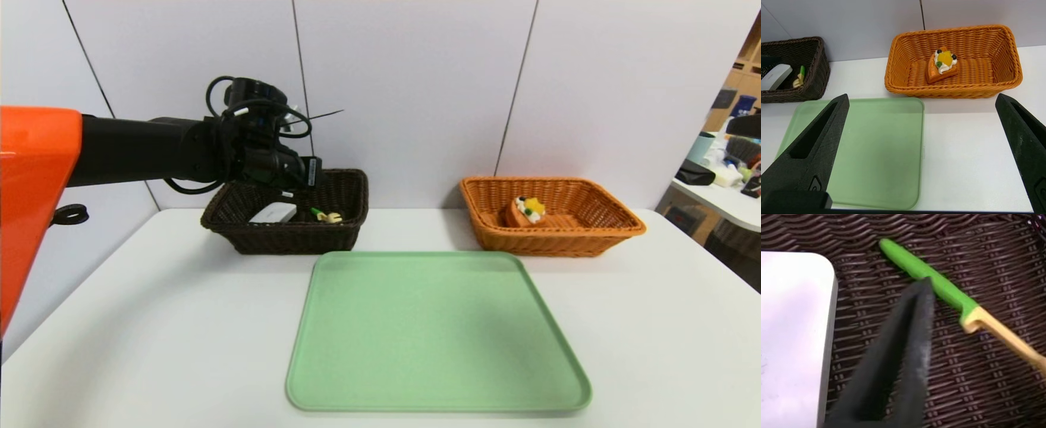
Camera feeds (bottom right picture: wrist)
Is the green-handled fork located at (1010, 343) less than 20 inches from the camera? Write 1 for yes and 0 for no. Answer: 1
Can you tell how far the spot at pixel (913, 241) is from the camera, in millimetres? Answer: 264 millimetres
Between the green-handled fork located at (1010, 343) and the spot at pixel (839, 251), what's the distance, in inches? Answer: 4.6 inches
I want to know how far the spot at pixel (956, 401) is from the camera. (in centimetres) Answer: 24.0 centimetres
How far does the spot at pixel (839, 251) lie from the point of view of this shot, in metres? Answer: 0.261 metres
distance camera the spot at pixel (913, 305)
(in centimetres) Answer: 12.2 centimetres
